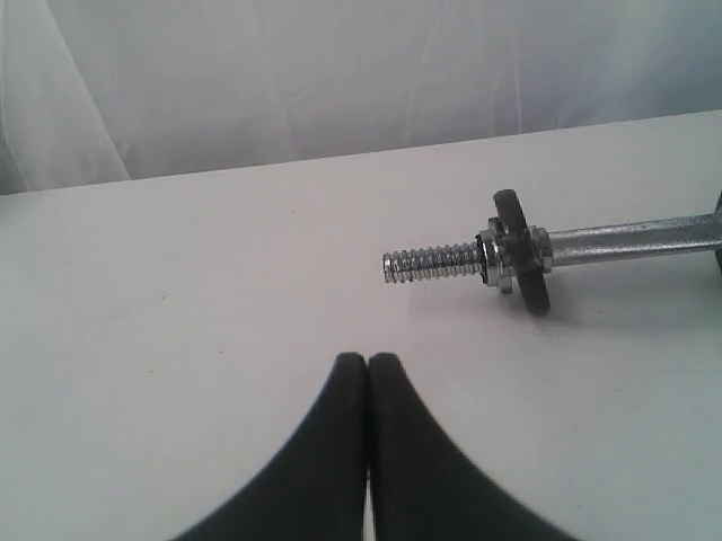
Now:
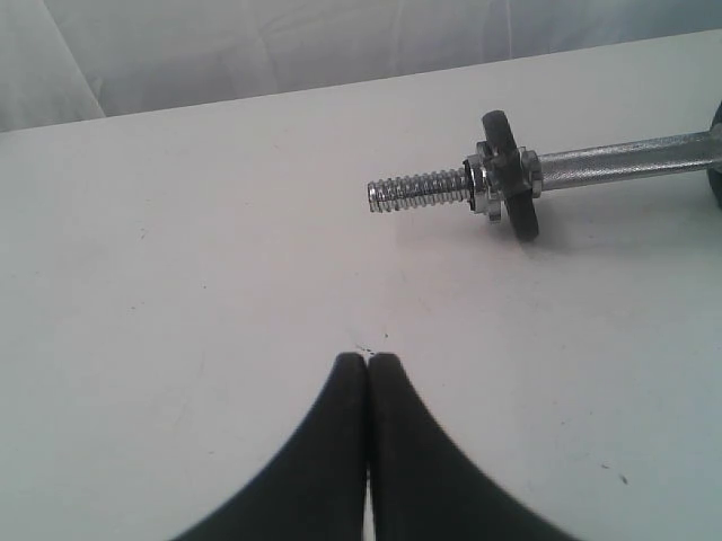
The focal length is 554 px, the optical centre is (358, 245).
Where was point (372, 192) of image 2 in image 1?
[387, 263]
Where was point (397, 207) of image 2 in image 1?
[411, 279]
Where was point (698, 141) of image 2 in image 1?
[704, 223]
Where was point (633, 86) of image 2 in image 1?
[640, 163]
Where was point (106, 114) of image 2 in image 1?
[131, 177]
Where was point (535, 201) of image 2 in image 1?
[546, 276]
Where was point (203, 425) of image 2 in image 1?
[215, 497]
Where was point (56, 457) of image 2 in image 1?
[69, 525]
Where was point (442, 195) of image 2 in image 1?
[455, 268]
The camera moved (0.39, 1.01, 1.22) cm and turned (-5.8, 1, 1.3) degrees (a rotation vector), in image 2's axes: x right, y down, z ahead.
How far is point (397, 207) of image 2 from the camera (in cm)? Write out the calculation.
In image 1: (411, 279)
Lens distortion: small
Corrected for the turn = (411, 279) rotated by (5.8, -1, -1.3) degrees = (401, 222)
Disparity in y = 222 − 207 = 15 px
Pixels from centre = 222 − 245 = -23 px
Depth = (focal length × move down − pixels from centre × move ahead) ÷ disparity = (554 × 1.01 − (-23) × 1.22) ÷ 15 = (559.54 − (-28.06)) ÷ 15 = 587.6 ÷ 15 = 39.2 cm
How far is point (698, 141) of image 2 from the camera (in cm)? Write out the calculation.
In image 1: (704, 223)
Lens distortion: small
Corrected for the turn = (704, 223) rotated by (5.8, -1, -1.3) degrees = (693, 159)
Disparity in y = 159 − 141 = 18 px
Pixels from centre = 159 − 245 = -86 px
Depth = (focal length × move down − pixels from centre × move ahead) ÷ disparity = (554 × 1.01 − (-86) × 1.22) ÷ 18 = (559.54 − (-104.92)) ÷ 18 = 664.46 ÷ 18 = 36.9 cm
